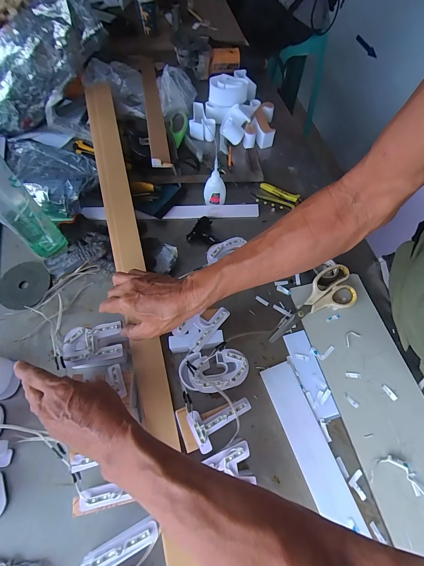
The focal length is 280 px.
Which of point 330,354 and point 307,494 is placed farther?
point 330,354

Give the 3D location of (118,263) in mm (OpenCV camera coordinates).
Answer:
(-163, -35, 491)

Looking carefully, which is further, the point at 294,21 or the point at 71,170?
the point at 294,21

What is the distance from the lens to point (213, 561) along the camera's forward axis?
211mm

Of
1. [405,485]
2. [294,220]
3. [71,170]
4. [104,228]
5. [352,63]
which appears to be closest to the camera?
[294,220]

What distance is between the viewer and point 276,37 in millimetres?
966

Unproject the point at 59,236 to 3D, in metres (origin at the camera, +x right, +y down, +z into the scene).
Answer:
(-0.259, -0.081, 0.480)

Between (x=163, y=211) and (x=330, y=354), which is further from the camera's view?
(x=163, y=211)

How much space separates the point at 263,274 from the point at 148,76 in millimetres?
736

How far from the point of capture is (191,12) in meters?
0.893

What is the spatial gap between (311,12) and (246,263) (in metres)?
1.154

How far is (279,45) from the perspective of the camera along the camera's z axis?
996 millimetres

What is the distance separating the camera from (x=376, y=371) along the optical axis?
1.457 feet

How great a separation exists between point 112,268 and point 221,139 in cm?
41.3

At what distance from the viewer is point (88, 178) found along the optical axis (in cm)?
57.0

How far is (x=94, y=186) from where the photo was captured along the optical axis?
566 millimetres

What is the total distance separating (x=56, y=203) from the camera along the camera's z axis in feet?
1.744

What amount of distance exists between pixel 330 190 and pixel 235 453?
34.5 centimetres

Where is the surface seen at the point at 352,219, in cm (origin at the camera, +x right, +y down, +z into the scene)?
(16.5, -7.4, 31.6)

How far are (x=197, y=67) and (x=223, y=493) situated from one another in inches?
36.47

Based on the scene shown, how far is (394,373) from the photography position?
445 mm

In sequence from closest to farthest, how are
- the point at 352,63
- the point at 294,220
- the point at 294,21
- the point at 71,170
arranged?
the point at 294,220, the point at 71,170, the point at 294,21, the point at 352,63

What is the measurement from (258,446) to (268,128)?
730 millimetres
